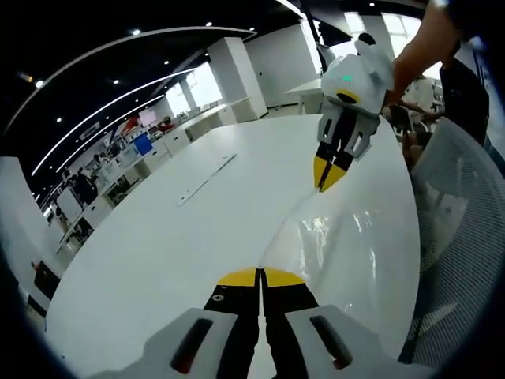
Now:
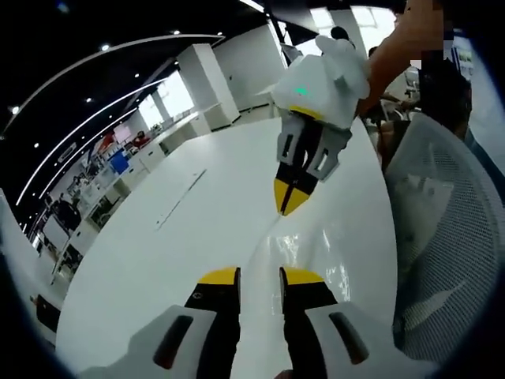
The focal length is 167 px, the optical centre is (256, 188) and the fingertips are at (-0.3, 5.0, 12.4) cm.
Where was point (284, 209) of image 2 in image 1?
[323, 184]
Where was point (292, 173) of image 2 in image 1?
[331, 151]
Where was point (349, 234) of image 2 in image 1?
[376, 222]
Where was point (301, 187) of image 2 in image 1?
[339, 164]
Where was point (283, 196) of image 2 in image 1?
[322, 172]
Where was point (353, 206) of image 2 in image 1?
[380, 198]
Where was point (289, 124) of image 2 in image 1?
[329, 110]
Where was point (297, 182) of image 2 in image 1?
[334, 160]
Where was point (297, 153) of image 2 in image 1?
[336, 135]
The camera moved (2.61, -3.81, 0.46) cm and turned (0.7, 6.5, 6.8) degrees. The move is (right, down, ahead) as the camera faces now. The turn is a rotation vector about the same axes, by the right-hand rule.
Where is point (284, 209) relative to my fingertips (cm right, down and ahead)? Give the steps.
In image 1: (323, 184)
Lens distortion: small
With the camera's turn undone = (323, 184) rotated by (-0.7, -6.5, -6.8) degrees = (301, 180)
Parallax in y = 180 − 209 = -29 px
Pixels from centre = 180 − 188 = -8 px
Depth = (focal length × move down − pixels from centre × move ahead) / parallax = (167 × (-3.81) − (-8) × 0.46) / (-29) = (-636.27 − (-3.68)) / (-29) = -632.59 / (-29) = 21.8 cm
Right of the camera ≈ 3.8 cm
Down from the camera ≈ 2.8 cm
From the fingertips = (right, down, depth) − fingertips = (3.8, 2.8, 21.8) − (-0.3, 5.0, 12.4) = (4.1, -2.2, 9.4) cm
Between the fingers? no
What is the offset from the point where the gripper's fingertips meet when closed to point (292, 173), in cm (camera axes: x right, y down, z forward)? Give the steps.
In image 1: (331, 151)
Lens distortion: too large to triangulate
Estimated depth ≈ 20.1 cm
Right of the camera = (x − centre x) × depth / focal length = (292 − 256) × 20.1 / 167 = 4.3 cm
Down from the camera = (y − centre y) × depth / focal length = (173 − 188) × 20.1 / 167 = -1.8 cm
From the fingertips = (right, down, depth) − fingertips = (4.3, -1.8, 20.1) − (-0.3, 5.0, 12.4) = (4.6, -6.8, 7.7) cm
Between the fingers? no
